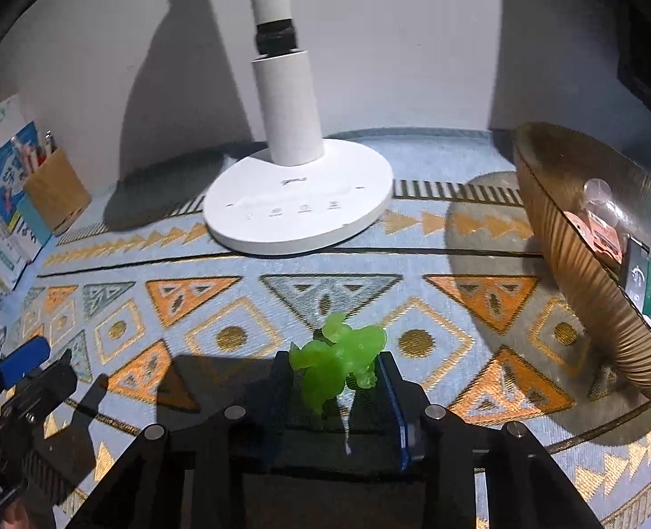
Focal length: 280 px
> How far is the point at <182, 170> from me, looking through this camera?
Approx. 30 cm.
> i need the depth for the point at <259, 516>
Approx. 8 cm.
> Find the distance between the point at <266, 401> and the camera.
Approx. 8 cm.
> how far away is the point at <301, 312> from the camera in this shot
Approx. 15 cm.
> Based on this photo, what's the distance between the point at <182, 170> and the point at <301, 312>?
Approx. 27 cm.
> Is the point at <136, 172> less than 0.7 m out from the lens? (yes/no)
Yes.
